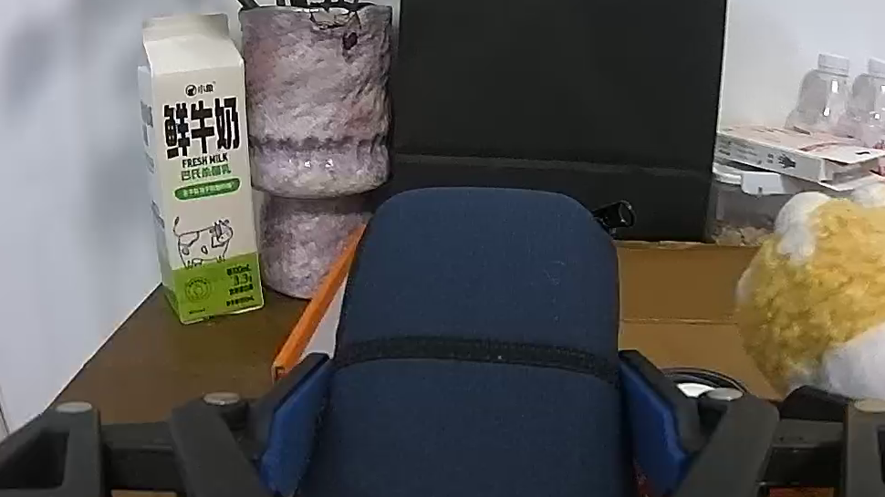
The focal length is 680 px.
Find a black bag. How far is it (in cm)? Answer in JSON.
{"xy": [561, 36], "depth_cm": 50.0}
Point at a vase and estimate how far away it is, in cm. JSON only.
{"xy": [318, 119], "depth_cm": 50.0}
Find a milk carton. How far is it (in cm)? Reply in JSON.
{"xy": [192, 73], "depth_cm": 45.9}
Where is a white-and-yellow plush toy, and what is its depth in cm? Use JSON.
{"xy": [850, 295], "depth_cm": 15.4}
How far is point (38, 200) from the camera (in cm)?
65.1
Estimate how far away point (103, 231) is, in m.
0.661
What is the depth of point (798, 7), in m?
0.598
